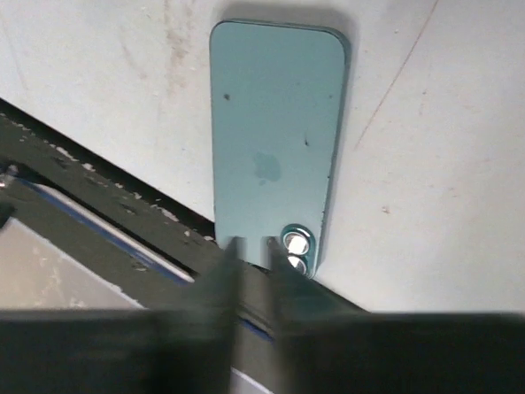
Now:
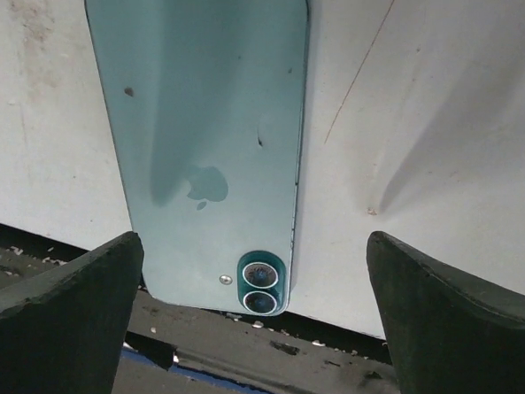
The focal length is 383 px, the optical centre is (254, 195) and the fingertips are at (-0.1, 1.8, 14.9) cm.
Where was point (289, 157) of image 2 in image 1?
[325, 156]
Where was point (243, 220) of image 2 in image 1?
[289, 198]
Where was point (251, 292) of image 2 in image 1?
[288, 256]
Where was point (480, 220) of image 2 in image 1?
[472, 232]
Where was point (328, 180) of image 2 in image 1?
[354, 179]
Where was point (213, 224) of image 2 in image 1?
[268, 197]
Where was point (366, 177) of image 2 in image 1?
[384, 182]
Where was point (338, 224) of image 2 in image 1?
[360, 215]
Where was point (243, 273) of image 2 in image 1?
[284, 239]
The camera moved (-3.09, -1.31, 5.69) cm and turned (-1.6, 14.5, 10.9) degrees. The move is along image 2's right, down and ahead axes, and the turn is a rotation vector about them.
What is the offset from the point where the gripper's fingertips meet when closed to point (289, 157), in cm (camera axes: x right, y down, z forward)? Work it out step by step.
Match in image 1: (325, 156)
Lens distortion: small
Corrected for the turn = (325, 156) rotated by (1.6, -14.5, -10.9) degrees = (218, 142)
Disparity in x = 218 - 289 = -71 px
Pixels from centre = 218 - 254 = -36 px
Depth = (focal length · move right - pixels from centre · move ahead) / disparity = (383 · (-3.09) - (-36) · 5.69) / (-71) = (-1183.47 - (-204.84)) / (-71) = -978.63 / (-71) = 13.8 cm
Right of the camera = (x - centre x) · depth / focal length = (289 - 254) · 13.8 / 383 = 1.3 cm
Down from the camera = (y - centre y) · depth / focal length = (157 - 195) · 13.8 / 383 = -1.4 cm
From the fingertips = (right, down, depth) - fingertips = (1.3, -1.4, 13.8) - (-0.1, 1.8, 14.9) = (1.4, -3.2, -1.1) cm
Between the fingers? no
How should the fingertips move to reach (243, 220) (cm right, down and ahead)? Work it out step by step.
Match in image 1: (289, 198)
Lens distortion: small
Corrected for the turn = (289, 198) rotated by (1.6, -14.5, -10.9) degrees = (191, 190)
Disparity in x = 191 - 243 = -52 px
Pixels from centre = 191 - 254 = -63 px
Depth = (focal length · move right - pixels from centre · move ahead) / disparity = (383 · (-3.09) - (-63) · 5.69) / (-52) = (-1183.47 - (-358.47)) / (-52) = -825 / (-52) = 15.9 cm
Right of the camera = (x - centre x) · depth / focal length = (243 - 254) · 15.9 / 383 = -0.5 cm
Down from the camera = (y - centre y) · depth / focal length = (220 - 195) · 15.9 / 383 = 1.0 cm
From the fingertips = (right, down, depth) - fingertips = (-0.5, 1.0, 15.9) - (-0.1, 1.8, 14.9) = (-0.4, -0.8, 1.0) cm
Between the fingers? maybe
